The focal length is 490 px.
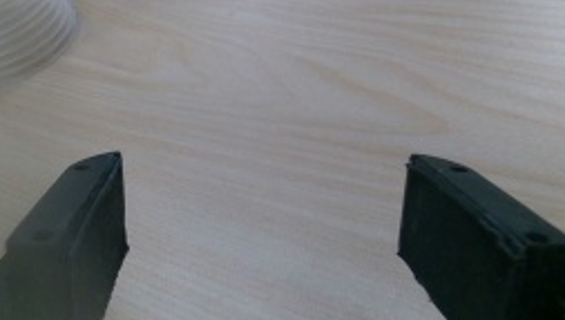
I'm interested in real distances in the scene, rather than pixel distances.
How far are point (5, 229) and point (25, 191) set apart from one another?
0.02 meters

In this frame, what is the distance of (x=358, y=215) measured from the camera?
160 millimetres

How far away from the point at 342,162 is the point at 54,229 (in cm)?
11.9

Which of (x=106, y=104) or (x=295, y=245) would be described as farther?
(x=106, y=104)

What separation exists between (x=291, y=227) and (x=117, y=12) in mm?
153

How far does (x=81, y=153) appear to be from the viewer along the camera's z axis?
186mm

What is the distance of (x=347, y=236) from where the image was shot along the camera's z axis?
157mm

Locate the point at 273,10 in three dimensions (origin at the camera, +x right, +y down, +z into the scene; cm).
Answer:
(-0.5, -7.0, 22.8)

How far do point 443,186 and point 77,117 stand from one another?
0.522 feet

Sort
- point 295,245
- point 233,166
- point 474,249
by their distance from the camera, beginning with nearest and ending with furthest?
point 474,249 < point 295,245 < point 233,166

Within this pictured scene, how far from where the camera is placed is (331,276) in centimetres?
14.9

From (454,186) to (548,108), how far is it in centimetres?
11.2

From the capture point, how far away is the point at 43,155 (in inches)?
7.36

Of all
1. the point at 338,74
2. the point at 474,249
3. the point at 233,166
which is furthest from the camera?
the point at 338,74

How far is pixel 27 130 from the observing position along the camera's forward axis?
0.20 m

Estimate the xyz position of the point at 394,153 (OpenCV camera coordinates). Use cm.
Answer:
(3.8, -0.2, 17.4)

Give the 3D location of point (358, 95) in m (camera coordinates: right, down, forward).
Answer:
(0.028, -0.025, 0.191)

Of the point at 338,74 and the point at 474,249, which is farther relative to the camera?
the point at 338,74

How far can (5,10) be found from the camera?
0.19m

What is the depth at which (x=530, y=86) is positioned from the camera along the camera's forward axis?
187mm

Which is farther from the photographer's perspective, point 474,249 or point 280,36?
point 280,36

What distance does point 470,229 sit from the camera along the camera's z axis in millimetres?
83

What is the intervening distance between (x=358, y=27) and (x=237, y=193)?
96mm
